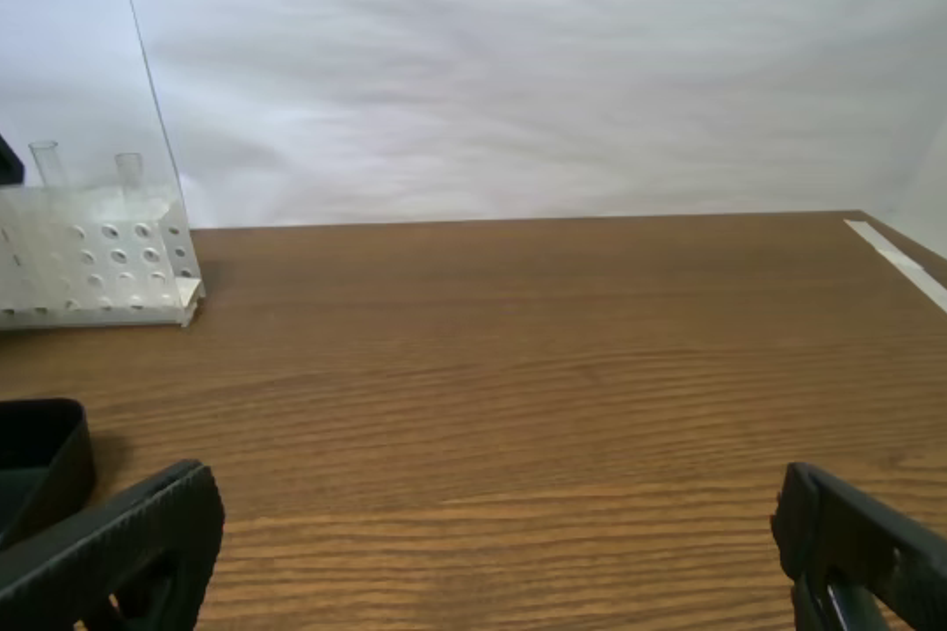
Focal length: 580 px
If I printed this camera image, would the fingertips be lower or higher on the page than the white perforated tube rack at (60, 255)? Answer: The fingertips are lower in the camera image.
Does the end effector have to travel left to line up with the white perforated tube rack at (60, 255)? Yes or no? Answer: Yes
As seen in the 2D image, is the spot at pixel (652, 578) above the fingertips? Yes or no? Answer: No.
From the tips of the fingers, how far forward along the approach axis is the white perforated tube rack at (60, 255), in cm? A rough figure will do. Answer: 28 cm in the pointing direction.
